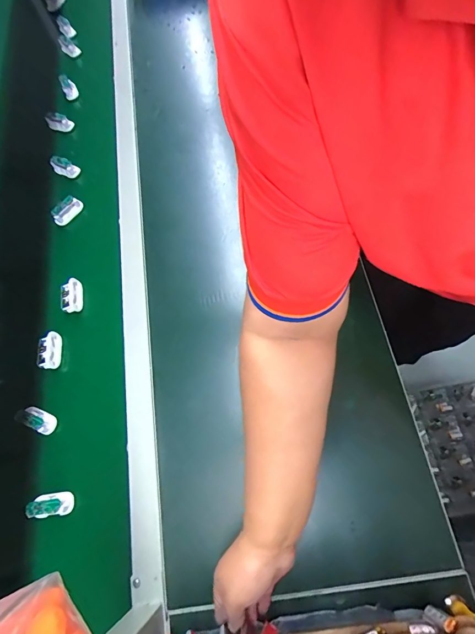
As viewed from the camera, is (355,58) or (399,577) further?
(399,577)

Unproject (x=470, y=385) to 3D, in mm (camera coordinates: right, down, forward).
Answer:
(669, 195, 1005)

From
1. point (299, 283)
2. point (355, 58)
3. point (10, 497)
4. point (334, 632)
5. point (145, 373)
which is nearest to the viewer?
point (355, 58)

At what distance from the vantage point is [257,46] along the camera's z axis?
0.595 feet

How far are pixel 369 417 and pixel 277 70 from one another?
1.368ft

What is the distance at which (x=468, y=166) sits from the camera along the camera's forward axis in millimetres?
193

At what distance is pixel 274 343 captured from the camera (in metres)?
0.323

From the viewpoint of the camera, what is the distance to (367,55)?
163 mm

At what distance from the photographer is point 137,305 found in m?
0.594

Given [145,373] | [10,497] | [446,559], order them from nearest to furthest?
[446,559] → [145,373] → [10,497]

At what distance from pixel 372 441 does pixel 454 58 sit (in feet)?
1.378

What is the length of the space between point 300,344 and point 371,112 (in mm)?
194

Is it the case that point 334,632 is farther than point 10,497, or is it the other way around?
point 10,497

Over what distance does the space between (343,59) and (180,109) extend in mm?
778

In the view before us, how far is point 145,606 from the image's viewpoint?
1.385ft

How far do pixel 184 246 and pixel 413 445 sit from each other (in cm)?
56.4

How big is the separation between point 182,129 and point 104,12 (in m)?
0.538

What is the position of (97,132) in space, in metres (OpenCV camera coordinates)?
(-0.348, -0.460, 0.871)

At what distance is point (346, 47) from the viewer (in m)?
0.163

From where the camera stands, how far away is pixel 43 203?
0.918m

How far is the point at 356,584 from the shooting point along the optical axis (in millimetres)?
409

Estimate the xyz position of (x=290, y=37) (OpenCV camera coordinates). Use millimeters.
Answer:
(26, -135, 169)

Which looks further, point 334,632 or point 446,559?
point 446,559
